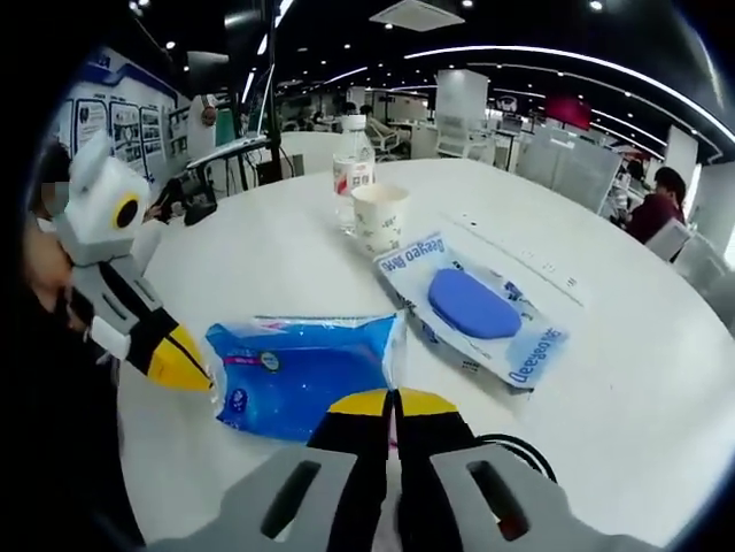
More than 20 inches between the camera and the spot at (459,300)? Yes or no?
no
How far away does the spot at (443,336) sit from the point where this was shot in inches?
around 8.1 inches
The spot at (285,100) is how far from the camera in inches?
around 159.0 inches
